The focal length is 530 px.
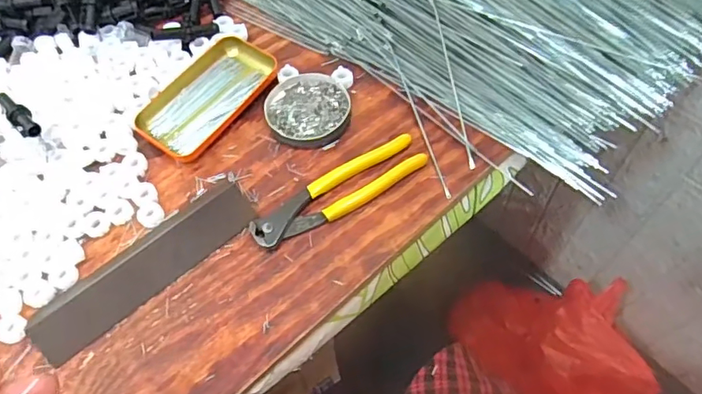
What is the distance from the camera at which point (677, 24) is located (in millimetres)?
490

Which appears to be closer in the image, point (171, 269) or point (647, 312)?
point (171, 269)

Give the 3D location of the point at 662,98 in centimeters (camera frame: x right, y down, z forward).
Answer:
(28.3, -8.9, 48.4)

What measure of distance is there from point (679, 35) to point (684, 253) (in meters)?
0.486

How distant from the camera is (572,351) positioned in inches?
33.63

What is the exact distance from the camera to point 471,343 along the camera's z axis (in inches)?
42.51

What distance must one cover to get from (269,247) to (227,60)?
22.5cm

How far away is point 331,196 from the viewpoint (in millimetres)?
475

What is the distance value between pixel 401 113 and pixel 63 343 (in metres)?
0.351

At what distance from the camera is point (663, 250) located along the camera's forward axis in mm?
876

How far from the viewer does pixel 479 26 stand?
53.6cm

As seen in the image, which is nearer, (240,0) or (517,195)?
(240,0)

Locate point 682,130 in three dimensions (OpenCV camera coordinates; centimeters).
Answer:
(43.6, -8.8, 70.0)

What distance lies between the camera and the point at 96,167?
1.632 ft

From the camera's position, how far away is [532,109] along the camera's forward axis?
1.637 ft

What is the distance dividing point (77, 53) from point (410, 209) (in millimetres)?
399

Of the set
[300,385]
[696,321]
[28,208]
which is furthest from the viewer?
[300,385]

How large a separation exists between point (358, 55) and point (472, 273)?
0.688m

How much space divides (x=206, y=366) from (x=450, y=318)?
0.808 metres

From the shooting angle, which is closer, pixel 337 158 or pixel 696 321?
pixel 337 158

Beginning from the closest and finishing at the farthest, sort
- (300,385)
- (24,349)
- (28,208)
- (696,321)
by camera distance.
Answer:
(24,349) < (28,208) < (696,321) < (300,385)

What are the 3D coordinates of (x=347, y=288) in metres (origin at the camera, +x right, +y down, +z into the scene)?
(-0.003, 0.074, 0.432)

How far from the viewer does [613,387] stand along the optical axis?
2.776ft
